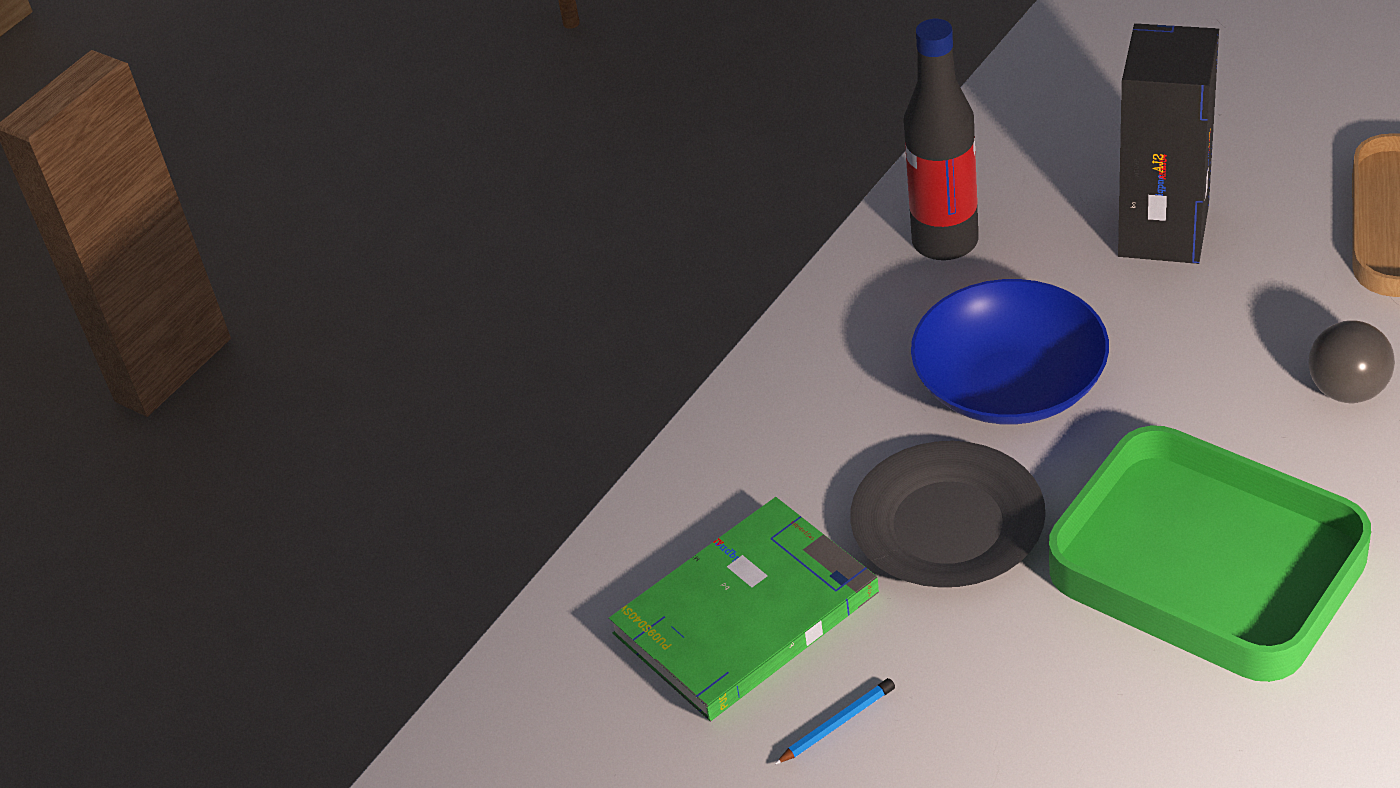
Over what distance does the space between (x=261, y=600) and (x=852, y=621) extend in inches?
54.02

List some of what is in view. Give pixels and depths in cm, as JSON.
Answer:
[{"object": "pencil", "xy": [837, 720], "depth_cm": 163.2}, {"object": "ball", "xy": [1351, 361], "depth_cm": 175.6}]

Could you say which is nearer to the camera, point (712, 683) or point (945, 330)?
point (712, 683)

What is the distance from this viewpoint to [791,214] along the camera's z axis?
3.30m

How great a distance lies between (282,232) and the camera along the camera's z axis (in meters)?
3.41

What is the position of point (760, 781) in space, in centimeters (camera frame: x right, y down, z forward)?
(4.4, 28.2, 161.3)

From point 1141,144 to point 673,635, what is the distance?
0.58 m

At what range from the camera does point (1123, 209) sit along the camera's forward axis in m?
1.91

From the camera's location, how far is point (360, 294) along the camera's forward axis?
3286 mm

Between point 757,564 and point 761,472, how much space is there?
0.12 metres

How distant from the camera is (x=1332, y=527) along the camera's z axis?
171.0 cm

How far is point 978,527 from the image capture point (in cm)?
175.1

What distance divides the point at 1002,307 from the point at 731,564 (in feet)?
1.15

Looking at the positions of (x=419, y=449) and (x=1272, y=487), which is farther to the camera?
(x=419, y=449)

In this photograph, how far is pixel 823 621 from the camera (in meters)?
1.69

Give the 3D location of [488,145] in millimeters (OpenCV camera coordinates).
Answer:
(-333, -392, 3497)

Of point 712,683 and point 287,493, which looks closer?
point 712,683

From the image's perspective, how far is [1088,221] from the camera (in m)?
1.99
